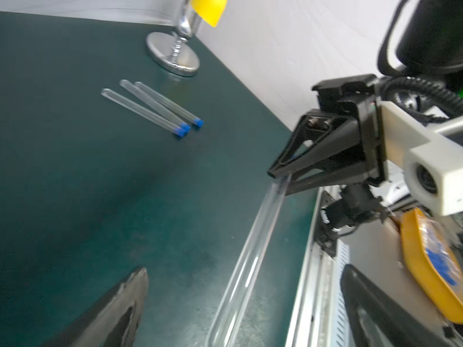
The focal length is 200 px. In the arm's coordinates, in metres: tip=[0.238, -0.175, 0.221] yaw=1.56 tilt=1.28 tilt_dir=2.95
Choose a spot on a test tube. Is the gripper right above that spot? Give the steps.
Test tube: pixel (108, 93)
Spot straight below the gripper: (145, 328)
Offset right in the picture: about -0.181 m
Offset up in the picture: about 0.328 m
Picture right, in the arm's axes = (cos(yaw), sin(yaw)) = (cos(1.56), sin(1.56)) = (0.011, 1.000)
Picture up, in the arm's axes = (-sin(yaw), cos(yaw)) = (-1.000, 0.011)
Move = offset right * picture right + offset up * picture up = -0.181 * (0.011, 1.000) + 0.328 * (-1.000, 0.011) = (-0.330, -0.177) m
Goal = tip + move = (0.238, -0.175) + (-0.330, -0.177) = (-0.092, -0.352) m
Length of the move = sqrt((-0.330)^2 + (-0.177)^2) = 0.374 m
Lined up (within 0.02 m)? 0.374 >= 0.02, so no
